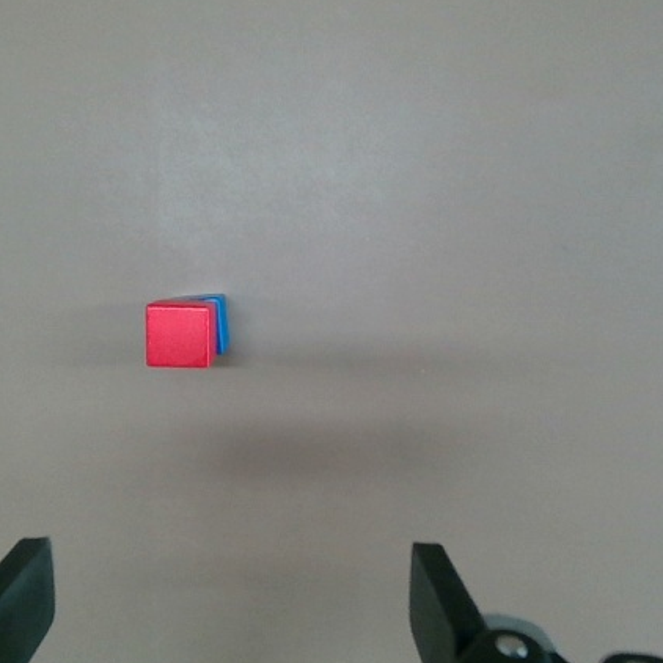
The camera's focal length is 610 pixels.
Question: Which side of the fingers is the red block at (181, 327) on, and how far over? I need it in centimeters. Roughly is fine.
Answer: left by 6

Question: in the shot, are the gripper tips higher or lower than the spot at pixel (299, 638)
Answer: higher

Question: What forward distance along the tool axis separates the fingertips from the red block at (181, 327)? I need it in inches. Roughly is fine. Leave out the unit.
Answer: 12

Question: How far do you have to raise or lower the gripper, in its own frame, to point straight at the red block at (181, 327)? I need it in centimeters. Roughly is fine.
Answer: up by 3

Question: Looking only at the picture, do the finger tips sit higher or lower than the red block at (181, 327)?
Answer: lower

